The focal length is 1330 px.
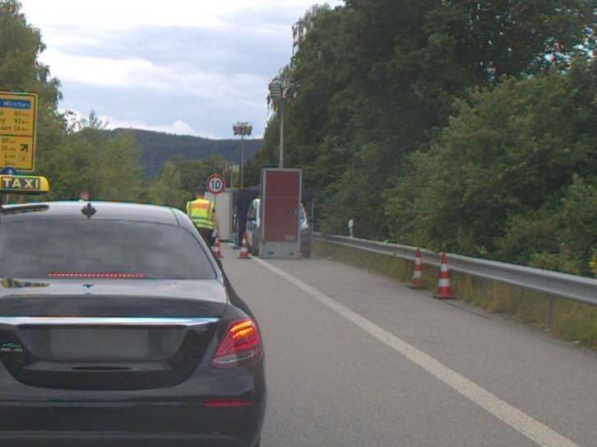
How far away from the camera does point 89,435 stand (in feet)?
20.2

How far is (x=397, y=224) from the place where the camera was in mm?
37395

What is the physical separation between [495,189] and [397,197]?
517 inches

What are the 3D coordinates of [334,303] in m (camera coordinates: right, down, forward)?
(0.55, 1.20, 21.13)

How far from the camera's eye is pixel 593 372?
13.0 metres

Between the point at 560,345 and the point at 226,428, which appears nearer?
the point at 226,428

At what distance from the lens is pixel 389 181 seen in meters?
44.4

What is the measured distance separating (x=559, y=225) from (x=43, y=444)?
711 inches

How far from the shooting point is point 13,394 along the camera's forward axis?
20.1ft

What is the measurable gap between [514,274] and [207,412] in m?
14.3

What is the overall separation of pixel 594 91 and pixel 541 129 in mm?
1124

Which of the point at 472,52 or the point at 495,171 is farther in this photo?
the point at 472,52

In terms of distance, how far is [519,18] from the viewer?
4092cm

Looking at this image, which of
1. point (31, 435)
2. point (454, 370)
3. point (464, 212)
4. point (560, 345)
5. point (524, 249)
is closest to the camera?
point (31, 435)

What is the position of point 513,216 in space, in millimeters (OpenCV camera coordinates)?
(3729, -123, 23865)

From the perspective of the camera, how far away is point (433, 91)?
40.9 meters

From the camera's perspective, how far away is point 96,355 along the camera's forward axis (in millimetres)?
6280

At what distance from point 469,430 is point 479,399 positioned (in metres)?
1.55

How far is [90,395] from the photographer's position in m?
6.20

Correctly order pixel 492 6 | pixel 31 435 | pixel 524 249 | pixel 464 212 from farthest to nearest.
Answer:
pixel 492 6
pixel 464 212
pixel 524 249
pixel 31 435

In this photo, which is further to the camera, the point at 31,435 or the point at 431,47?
the point at 431,47

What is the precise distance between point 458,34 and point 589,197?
20921 mm

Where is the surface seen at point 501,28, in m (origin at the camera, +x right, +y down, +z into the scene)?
(6.12, -5.66, 41.30)
